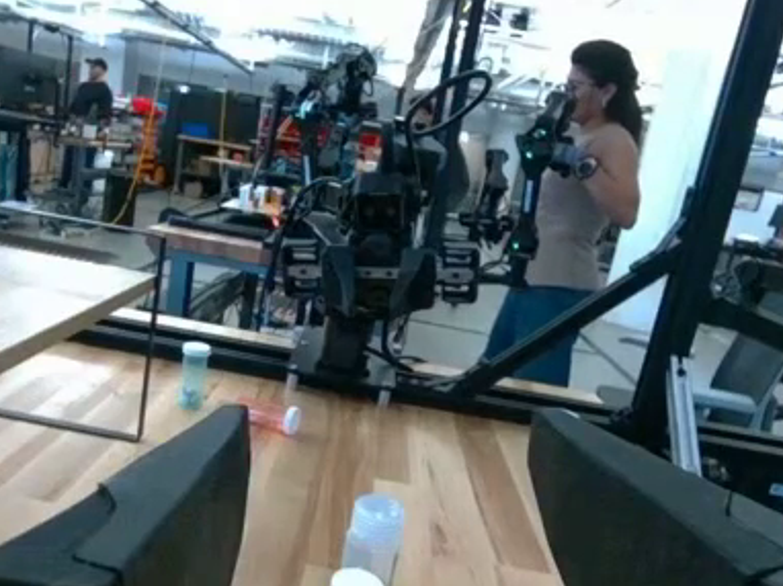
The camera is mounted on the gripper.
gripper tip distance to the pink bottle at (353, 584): 9 in
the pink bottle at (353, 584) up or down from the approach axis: down
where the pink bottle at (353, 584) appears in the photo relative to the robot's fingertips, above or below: below
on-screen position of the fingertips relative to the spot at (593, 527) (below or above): above
